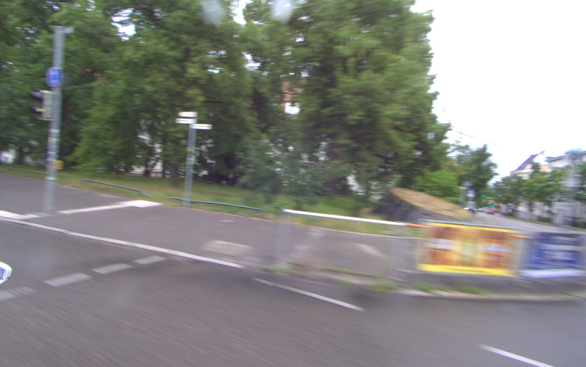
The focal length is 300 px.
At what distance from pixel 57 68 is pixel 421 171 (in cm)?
1922

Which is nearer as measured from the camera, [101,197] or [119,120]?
[101,197]

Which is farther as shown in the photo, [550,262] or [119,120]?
[119,120]

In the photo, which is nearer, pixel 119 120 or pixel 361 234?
pixel 361 234

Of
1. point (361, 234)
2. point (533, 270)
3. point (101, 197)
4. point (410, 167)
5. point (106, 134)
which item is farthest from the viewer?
point (410, 167)

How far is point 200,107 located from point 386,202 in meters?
7.99

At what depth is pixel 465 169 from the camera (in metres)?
39.5

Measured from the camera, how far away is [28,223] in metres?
6.30

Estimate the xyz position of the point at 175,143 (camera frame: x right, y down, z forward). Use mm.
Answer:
(-5209, -2037, 13148)

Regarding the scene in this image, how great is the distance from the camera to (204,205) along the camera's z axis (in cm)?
1022

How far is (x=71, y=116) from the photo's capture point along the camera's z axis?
62.8 feet

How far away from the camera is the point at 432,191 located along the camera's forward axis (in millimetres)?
25432

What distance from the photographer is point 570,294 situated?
5.71 meters

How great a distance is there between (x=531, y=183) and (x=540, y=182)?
1.77 meters

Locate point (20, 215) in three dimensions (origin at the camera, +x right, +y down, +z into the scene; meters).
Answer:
(-6.22, 0.51, 6.84)

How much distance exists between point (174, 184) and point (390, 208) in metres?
10.2

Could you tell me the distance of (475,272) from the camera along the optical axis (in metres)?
5.52

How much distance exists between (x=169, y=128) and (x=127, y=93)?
2.01 meters

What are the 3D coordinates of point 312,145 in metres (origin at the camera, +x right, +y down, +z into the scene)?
(0.72, -1.76, 11.85)

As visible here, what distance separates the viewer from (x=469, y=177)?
33313mm

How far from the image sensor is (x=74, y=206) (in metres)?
8.36

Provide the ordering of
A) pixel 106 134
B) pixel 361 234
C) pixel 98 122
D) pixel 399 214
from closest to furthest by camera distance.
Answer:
pixel 361 234
pixel 399 214
pixel 106 134
pixel 98 122

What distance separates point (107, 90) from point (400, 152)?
1191 centimetres
